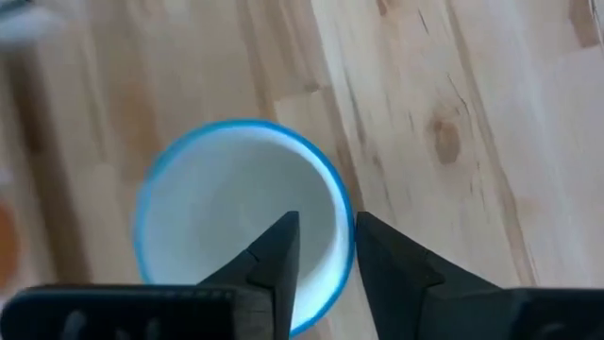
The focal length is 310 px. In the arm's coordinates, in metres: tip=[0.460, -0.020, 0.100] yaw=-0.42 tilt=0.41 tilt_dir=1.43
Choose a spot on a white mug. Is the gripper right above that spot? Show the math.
White mug: at (242, 173)
Spot straight below the gripper: (332, 222)
Gap right in the picture ≈ -0.039 m
Gap up in the picture ≈ 0.020 m
Picture right, in the arm's axes = (cos(yaw), sin(yaw)) = (cos(-0.42), sin(-0.42)) = (0.913, -0.408)
Picture up, in the arm's axes = (-sin(yaw), cos(yaw)) = (0.408, 0.913)
Move = gap right · picture right + gap up · picture up = -0.039 · (0.913, -0.408) + 0.020 · (0.408, 0.913) = (-0.027, 0.034) m
New position = tip + move = (0.460, -0.020) + (-0.027, 0.034) = (0.433, 0.014) m
Distance to move = √((-0.027)² + 0.034²) = 0.043 m
Lined up (within 0.02 m)? 0.043 ≥ 0.02, so no
